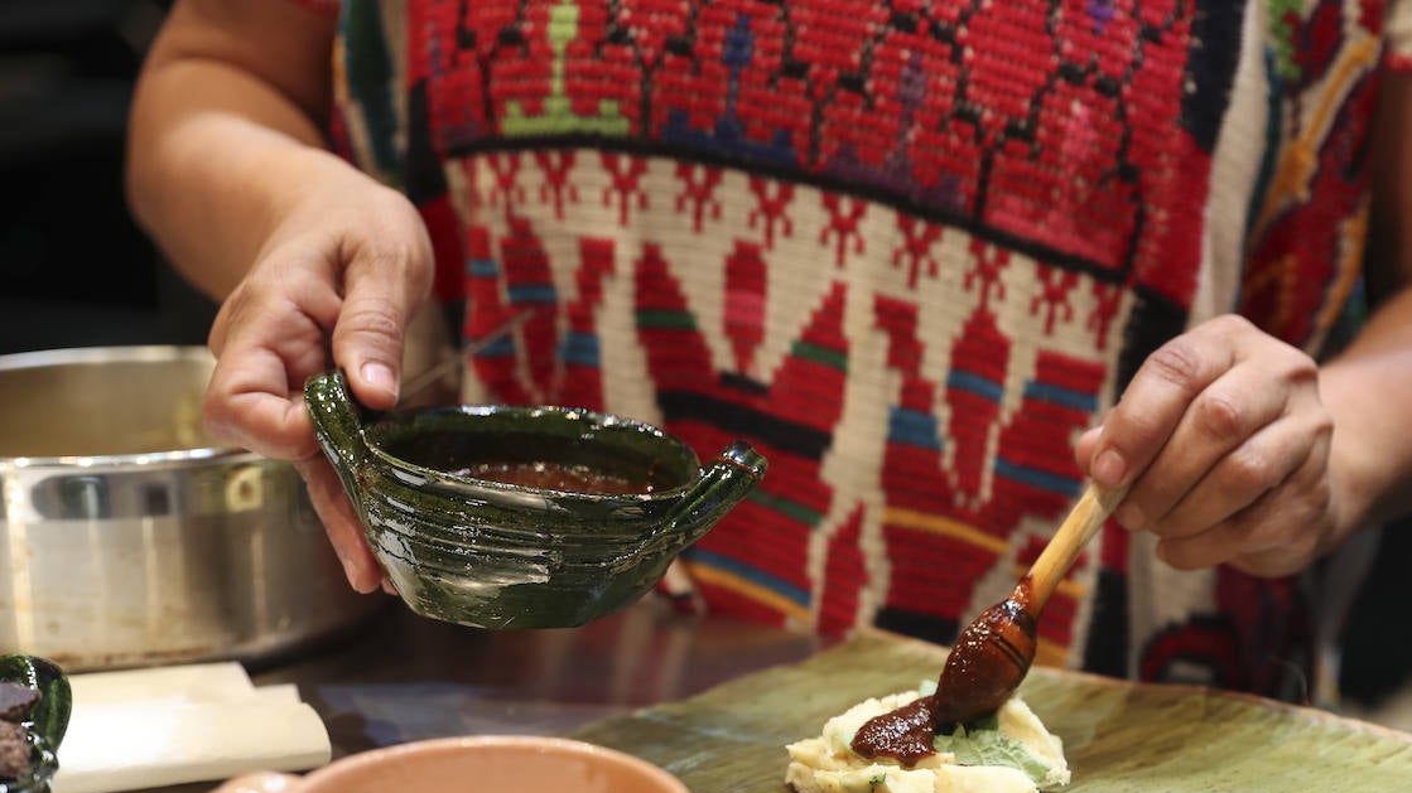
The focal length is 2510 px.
How far does the masa dough patty located at (923, 779) sit from the green glazed clay bowl located at (515, 522), in cm? Number only. -> 16.4
Please report the distance between the lens and the green glazed clay bowl located at (515, 522). Report lengths in cm. Number only. -> 81.2
What is the depth value of the masa dough patty, in cm? Number only. -> 85.3
For this image, determine the depth of point (1360, 451). Report lengths in cm. Number only. -> 96.0
Which one is closer up, point (953, 600) or point (292, 270)? -> point (292, 270)
Need depth of point (198, 546) from the camera. Report lengths in cm. Number only. -> 94.3
